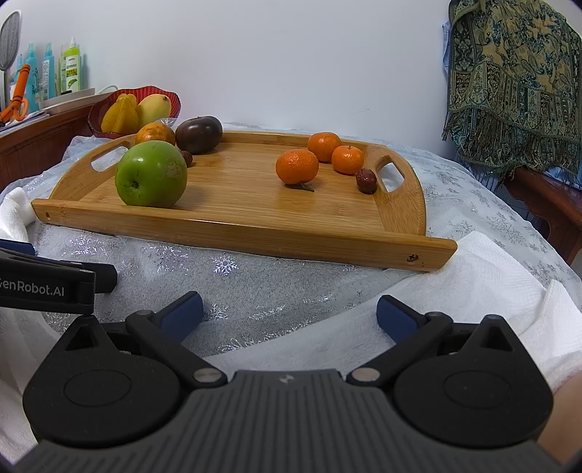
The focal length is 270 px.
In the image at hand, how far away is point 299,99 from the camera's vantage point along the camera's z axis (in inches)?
26.36

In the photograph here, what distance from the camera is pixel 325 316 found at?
0.149 metres

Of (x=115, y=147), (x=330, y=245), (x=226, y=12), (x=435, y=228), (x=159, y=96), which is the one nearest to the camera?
(x=330, y=245)

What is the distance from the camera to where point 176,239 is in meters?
0.181

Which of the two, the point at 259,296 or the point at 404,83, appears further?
the point at 404,83

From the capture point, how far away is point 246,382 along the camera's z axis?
0.054m

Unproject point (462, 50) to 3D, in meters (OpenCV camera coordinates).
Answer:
(0.483, -0.499, 0.502)

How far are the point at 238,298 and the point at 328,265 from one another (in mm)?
62

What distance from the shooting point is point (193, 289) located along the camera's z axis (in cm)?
15.8

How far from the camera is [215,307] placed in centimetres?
14.8

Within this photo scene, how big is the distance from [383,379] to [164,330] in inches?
3.05

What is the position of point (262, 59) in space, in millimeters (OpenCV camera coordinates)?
(-66, -459, 617)

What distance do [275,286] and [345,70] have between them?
668 mm

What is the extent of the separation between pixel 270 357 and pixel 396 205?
0.158 m

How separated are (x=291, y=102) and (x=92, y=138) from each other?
0.504 metres

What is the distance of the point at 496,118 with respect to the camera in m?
0.499

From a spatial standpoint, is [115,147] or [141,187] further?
[115,147]

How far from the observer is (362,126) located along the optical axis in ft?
2.280

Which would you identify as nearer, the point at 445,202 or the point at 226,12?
the point at 445,202

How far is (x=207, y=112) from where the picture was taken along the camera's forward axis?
2.296ft

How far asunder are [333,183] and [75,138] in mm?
527

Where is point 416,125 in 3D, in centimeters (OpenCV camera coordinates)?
(37.1, -30.5, 67.4)

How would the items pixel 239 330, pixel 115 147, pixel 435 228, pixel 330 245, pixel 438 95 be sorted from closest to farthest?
pixel 239 330 → pixel 330 245 → pixel 435 228 → pixel 115 147 → pixel 438 95
